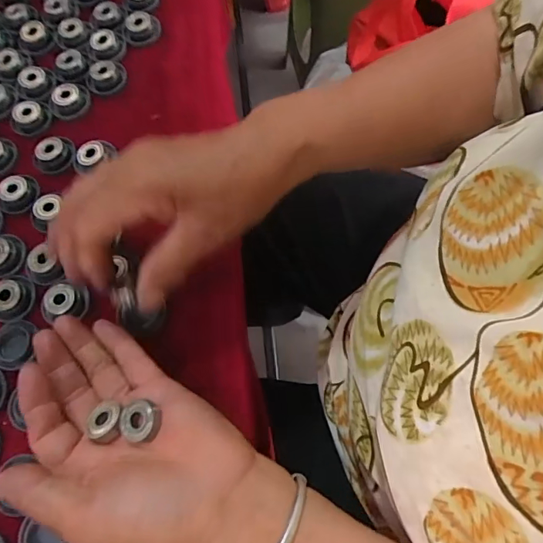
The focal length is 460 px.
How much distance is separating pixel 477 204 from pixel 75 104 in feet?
1.06

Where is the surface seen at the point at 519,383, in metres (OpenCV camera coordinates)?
(0.098, 0.045, 0.182)

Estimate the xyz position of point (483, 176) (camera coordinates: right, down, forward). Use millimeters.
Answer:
(108, -49, 234)

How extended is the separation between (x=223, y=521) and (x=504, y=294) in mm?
165

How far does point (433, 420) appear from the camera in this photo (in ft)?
0.70

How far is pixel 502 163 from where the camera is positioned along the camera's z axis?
8.97 inches

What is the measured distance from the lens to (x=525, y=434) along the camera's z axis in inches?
6.97

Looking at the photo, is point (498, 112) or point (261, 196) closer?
point (261, 196)

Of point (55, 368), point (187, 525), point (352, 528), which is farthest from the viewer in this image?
point (55, 368)

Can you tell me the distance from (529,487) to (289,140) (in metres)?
0.19

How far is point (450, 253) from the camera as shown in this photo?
0.801ft

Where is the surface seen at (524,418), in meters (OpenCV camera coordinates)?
(0.098, 0.057, 0.178)

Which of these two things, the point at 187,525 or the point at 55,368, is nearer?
the point at 187,525

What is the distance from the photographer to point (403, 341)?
0.25 meters

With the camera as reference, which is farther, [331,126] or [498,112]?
[498,112]

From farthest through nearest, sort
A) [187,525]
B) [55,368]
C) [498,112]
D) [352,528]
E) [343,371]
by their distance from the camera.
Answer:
[343,371] → [498,112] → [55,368] → [352,528] → [187,525]

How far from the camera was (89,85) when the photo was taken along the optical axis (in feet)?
1.25

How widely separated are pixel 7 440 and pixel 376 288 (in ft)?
0.86

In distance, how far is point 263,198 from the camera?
9.90 inches

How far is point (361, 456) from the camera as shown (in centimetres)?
29.9

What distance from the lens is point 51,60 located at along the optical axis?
0.40m

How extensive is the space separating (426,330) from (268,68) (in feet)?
4.21

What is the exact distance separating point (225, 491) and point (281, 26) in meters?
1.53
